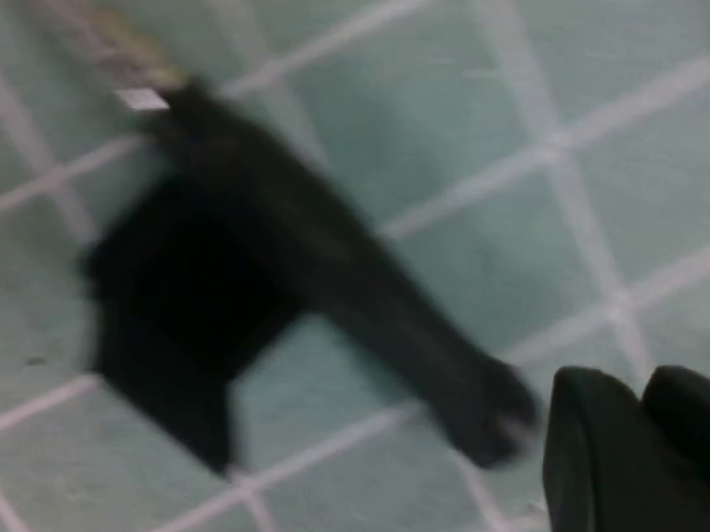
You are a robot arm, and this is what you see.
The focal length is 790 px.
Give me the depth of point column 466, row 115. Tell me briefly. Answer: Somewhere near 16.3 centimeters.
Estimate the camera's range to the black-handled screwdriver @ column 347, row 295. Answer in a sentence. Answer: That's 14.8 centimeters.
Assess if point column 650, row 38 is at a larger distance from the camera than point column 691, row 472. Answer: yes
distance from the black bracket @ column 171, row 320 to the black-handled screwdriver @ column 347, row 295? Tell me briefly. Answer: Around 3.5 centimeters, point to point.
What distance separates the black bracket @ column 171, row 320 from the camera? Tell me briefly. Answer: About 15.4 centimeters from the camera.
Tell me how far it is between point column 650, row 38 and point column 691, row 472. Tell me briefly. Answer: Best guess: 11.0 centimeters.
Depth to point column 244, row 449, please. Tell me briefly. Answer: Roughly 17.3 centimeters from the viewpoint.
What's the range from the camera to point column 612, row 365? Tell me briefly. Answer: Approximately 18.4 centimeters.
